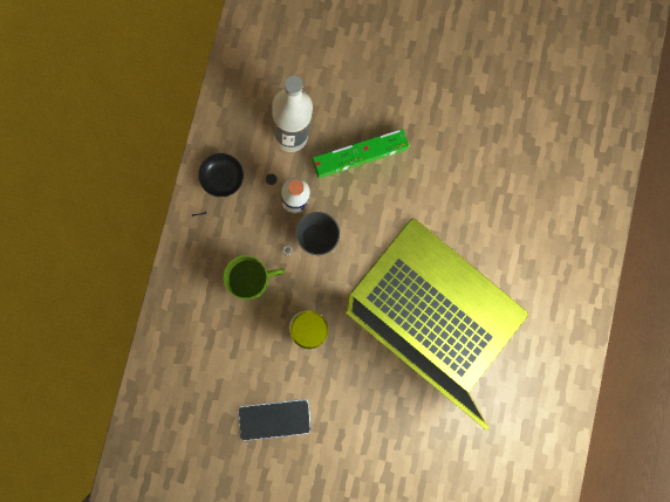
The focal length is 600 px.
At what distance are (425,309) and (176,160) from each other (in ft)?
3.854

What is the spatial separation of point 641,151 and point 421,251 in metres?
0.562

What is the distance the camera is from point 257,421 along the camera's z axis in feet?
4.038

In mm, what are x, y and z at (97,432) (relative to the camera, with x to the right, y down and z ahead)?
(-787, 603, 1966)

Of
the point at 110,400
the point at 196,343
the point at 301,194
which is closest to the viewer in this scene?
the point at 301,194

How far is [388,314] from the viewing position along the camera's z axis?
4.172 ft

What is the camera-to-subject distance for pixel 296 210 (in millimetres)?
1242

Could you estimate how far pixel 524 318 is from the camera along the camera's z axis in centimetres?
129.9

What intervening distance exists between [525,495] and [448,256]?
53.0 cm

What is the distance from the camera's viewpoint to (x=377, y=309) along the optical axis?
127.1 cm

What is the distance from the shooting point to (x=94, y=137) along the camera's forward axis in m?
2.054

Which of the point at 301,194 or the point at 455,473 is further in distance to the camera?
the point at 455,473

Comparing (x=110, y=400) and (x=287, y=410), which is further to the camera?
(x=110, y=400)

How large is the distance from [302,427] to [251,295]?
295 mm

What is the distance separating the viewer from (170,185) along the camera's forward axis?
2.063 meters

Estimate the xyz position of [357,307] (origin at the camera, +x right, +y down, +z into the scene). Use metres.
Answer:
(0.045, 0.111, 1.177)

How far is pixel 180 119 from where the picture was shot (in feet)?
6.848
